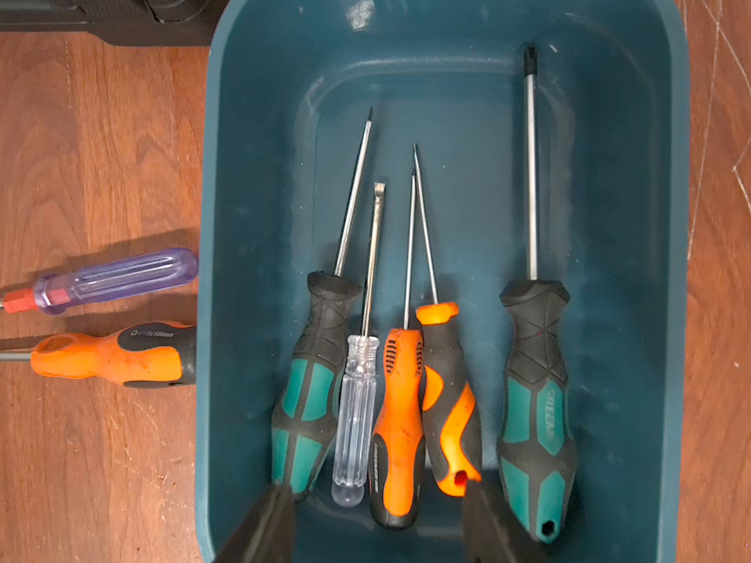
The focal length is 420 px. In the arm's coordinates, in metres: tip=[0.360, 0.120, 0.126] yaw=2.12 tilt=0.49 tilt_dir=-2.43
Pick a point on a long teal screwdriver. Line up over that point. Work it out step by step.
Long teal screwdriver: pixel (308, 404)
Where the gripper would land: (407, 400)
Offset right in the image ~ -0.044 m
Offset up in the image ~ 0.000 m
Image right, in the arm's axes = (cos(yaw), sin(yaw)) = (cos(2.12), sin(2.12)) = (-0.522, 0.853)
Image up, in the arm's axes = (-sin(yaw), cos(yaw)) = (-0.853, -0.522)
Move = offset right * image right + offset up * image up = -0.044 * (-0.522, 0.853) + 0.000 * (-0.853, -0.522) = (0.023, -0.038) m
Target = tip + move = (0.360, 0.120) + (0.023, -0.038) = (0.383, 0.082) m
Length of the move = sqrt(0.023**2 + (-0.038)**2) = 0.044 m
Lined up before the move (within 0.02 m)? 0.044 >= 0.02, so no
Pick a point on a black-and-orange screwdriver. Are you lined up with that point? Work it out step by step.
Black-and-orange screwdriver: pixel (448, 401)
Where the gripper would land: (407, 400)
Offset right in the image ~ 0.019 m
Offset up in the image ~ 0.002 m
Image right, in the arm's axes = (cos(yaw), sin(yaw)) = (cos(2.12), sin(2.12)) = (-0.522, 0.853)
Image up, in the arm's axes = (-sin(yaw), cos(yaw)) = (-0.853, -0.522)
Move = offset right * image right + offset up * image up = 0.019 * (-0.522, 0.853) + 0.002 * (-0.853, -0.522) = (-0.012, 0.015) m
Target = tip + move = (0.360, 0.120) + (-0.012, 0.015) = (0.348, 0.135) m
Length of the move = sqrt((-0.012)**2 + 0.015**2) = 0.019 m
Lined up (within 0.02 m)? 0.019 < 0.02, so yes
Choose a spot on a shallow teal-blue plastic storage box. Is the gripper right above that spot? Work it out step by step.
Shallow teal-blue plastic storage box: pixel (391, 20)
Where the gripper would land: (407, 400)
Offset right in the image ~ -0.008 m
Offset up in the image ~ 0.158 m
Image right, in the arm's axes = (cos(yaw), sin(yaw)) = (cos(2.12), sin(2.12)) = (-0.522, 0.853)
Image up, in the arm's axes = (-sin(yaw), cos(yaw)) = (-0.853, -0.522)
Move = offset right * image right + offset up * image up = -0.008 * (-0.522, 0.853) + 0.158 * (-0.853, -0.522) = (-0.131, -0.089) m
Target = tip + move = (0.360, 0.120) + (-0.131, -0.089) = (0.229, 0.031) m
Length of the move = sqrt((-0.131)**2 + (-0.089)**2) = 0.158 m
Lined up (within 0.02 m)? 0.158 >= 0.02, so no
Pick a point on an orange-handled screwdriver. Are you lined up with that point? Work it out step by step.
Orange-handled screwdriver: pixel (147, 355)
Where the gripper would land: (407, 400)
Offset right in the image ~ -0.119 m
Offset up in the image ~ 0.019 m
Image right, in the arm's axes = (cos(yaw), sin(yaw)) = (cos(2.12), sin(2.12)) = (-0.522, 0.853)
Image up, in the arm's axes = (-sin(yaw), cos(yaw)) = (-0.853, -0.522)
Move = offset right * image right + offset up * image up = -0.119 * (-0.522, 0.853) + 0.019 * (-0.853, -0.522) = (0.046, -0.111) m
Target = tip + move = (0.360, 0.120) + (0.046, -0.111) = (0.406, 0.009) m
Length of the move = sqrt(0.046**2 + (-0.111)**2) = 0.120 m
Lined up (within 0.02 m)? 0.120 >= 0.02, so no
